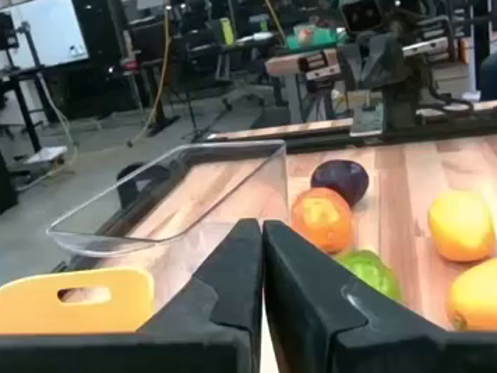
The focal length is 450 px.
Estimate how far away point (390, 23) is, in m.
0.55
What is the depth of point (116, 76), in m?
4.86
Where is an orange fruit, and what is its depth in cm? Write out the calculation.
Position in the image: (320, 208)
Edge pixels: (300, 195), (349, 244)
Size in the image = √((349 − 300)² + (244 − 195)²) = 69 px
Actual size ≈ 6.8 cm
Distance from the camera = focal length × actual size ÷ size in the image = 450 × 6.8 ÷ 69 = 44.3 cm
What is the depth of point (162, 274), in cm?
33.9
